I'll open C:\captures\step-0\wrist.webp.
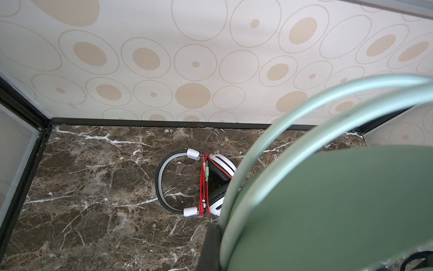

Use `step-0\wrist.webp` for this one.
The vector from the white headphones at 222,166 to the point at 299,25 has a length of 34.0 cm.
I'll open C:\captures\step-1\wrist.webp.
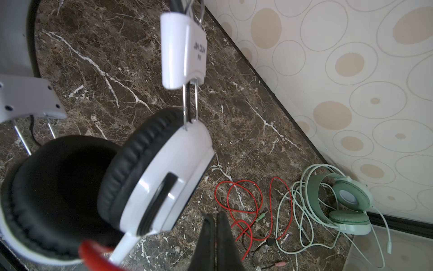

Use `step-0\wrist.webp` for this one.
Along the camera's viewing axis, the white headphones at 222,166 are 43.4 cm out.
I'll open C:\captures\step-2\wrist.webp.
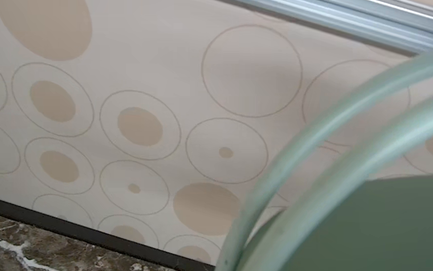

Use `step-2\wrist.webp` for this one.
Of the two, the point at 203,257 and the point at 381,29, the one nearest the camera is the point at 381,29.
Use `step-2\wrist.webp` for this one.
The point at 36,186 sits 53.2 cm from the camera.
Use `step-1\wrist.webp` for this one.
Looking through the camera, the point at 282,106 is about 57.6 cm away.
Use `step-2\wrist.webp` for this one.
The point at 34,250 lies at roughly 50.1 cm from the camera.
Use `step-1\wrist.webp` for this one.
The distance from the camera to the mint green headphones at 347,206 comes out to 51.6 cm.
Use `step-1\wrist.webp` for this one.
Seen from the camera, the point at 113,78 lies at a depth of 38.8 cm.
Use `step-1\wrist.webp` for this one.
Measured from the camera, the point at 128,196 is 8.6 cm away.
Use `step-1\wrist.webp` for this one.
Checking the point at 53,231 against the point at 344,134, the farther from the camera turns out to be the point at 344,134.
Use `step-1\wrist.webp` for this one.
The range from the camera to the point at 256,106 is 51.9 cm.
